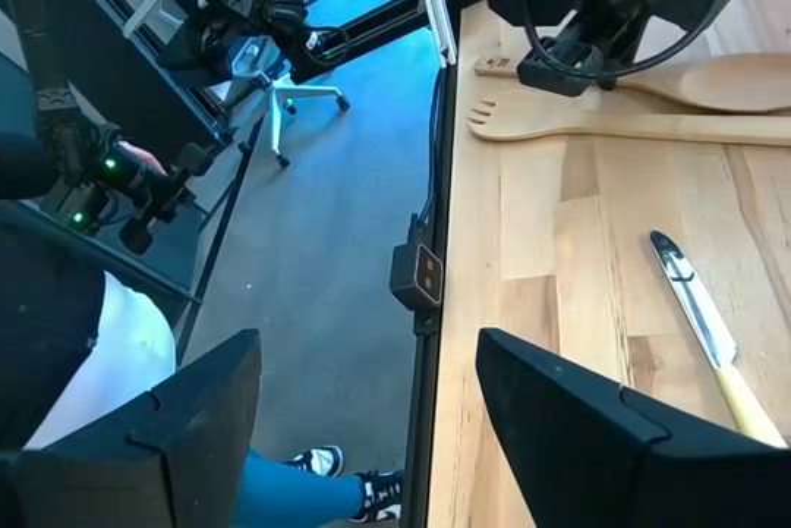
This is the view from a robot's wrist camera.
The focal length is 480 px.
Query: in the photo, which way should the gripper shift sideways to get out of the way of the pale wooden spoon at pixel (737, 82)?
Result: Left.
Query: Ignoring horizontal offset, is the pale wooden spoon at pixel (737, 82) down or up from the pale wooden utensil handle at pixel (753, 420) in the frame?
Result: Up.
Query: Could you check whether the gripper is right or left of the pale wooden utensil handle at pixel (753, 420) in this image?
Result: Left.
